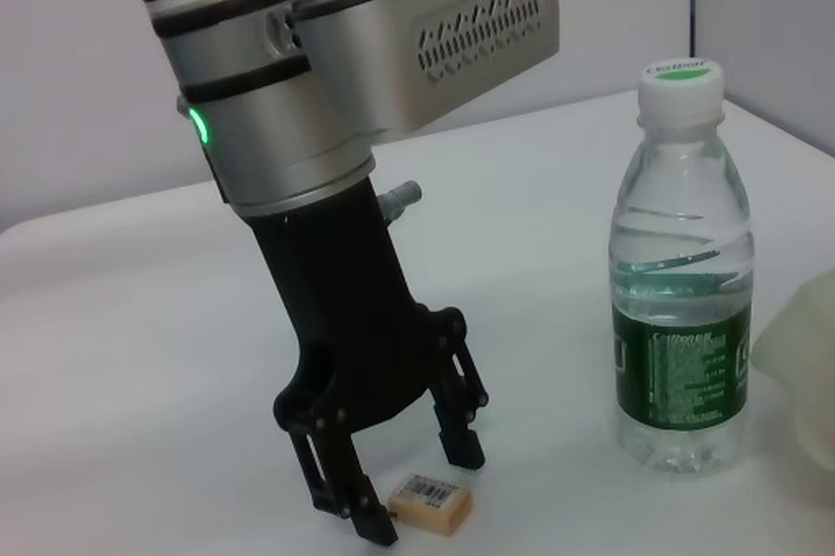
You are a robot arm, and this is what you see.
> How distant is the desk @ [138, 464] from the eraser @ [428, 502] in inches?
About 6.4 inches
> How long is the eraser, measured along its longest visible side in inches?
About 1.4 inches
